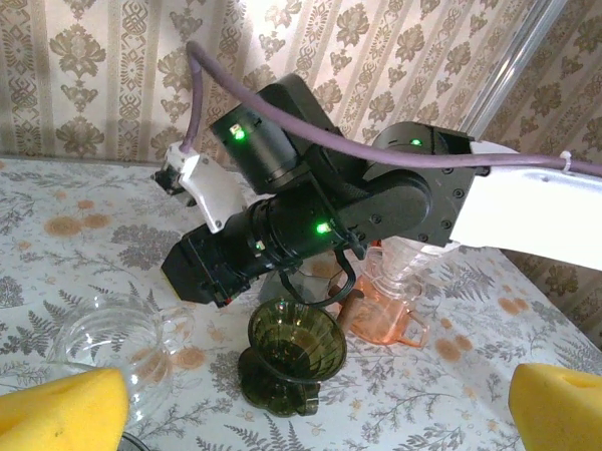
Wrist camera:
the jug seen at (111, 330) fingertip range ... 40.4 cm
